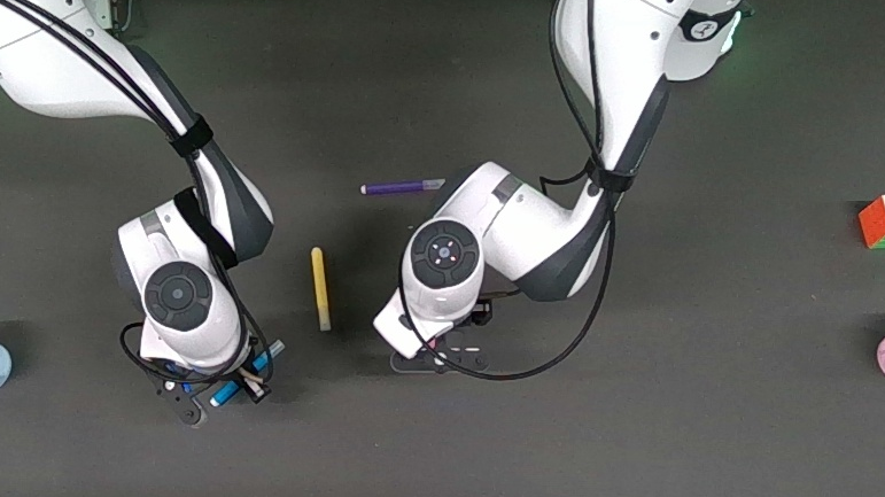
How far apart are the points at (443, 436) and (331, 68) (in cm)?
63.8
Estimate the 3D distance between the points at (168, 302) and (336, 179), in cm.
52.3
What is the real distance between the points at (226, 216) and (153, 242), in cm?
8.1
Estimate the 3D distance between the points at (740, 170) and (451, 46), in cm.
50.1
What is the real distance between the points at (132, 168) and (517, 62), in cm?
66.0
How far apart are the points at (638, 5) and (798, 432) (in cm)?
67.8
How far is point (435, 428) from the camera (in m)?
1.048
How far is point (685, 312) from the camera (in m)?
1.086
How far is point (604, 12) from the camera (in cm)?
65.3
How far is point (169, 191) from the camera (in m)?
1.198
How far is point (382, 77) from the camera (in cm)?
124.2
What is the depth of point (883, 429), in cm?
101.3
